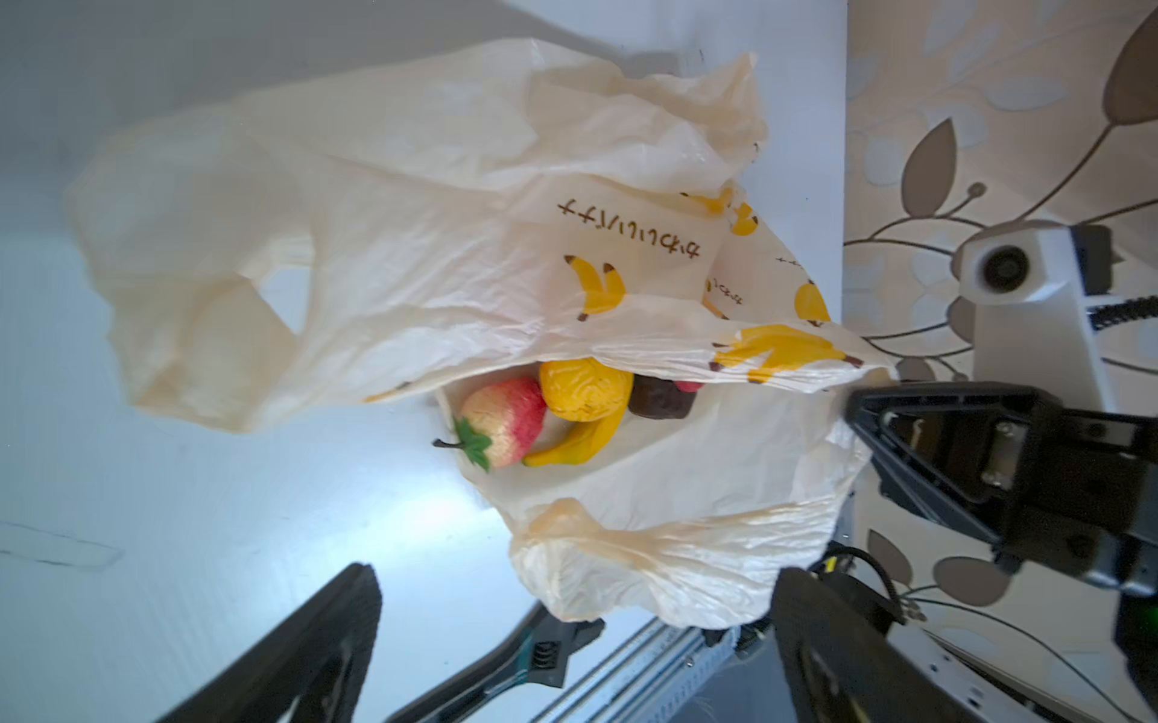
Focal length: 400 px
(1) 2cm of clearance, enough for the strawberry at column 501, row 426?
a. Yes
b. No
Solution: b
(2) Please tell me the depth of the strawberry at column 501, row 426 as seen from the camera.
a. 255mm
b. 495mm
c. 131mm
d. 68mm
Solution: a
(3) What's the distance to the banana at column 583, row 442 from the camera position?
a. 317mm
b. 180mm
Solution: a
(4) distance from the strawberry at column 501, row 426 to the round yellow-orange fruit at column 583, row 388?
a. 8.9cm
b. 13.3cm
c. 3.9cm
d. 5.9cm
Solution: d
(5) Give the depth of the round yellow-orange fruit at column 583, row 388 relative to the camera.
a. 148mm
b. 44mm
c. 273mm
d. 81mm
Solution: c
